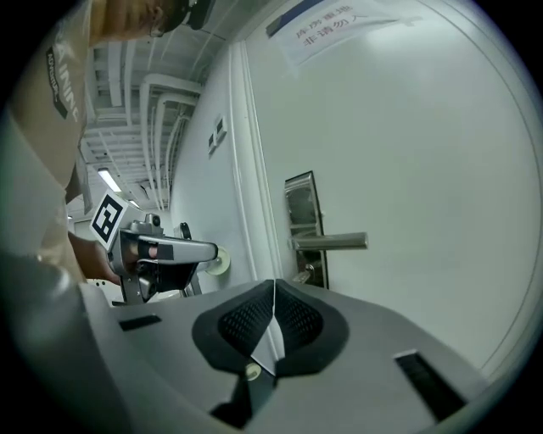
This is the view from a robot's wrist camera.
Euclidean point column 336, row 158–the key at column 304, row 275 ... 0.224 m
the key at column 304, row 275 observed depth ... 0.233 m
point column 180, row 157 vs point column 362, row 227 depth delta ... 1.265 m
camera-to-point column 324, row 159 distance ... 0.217 m
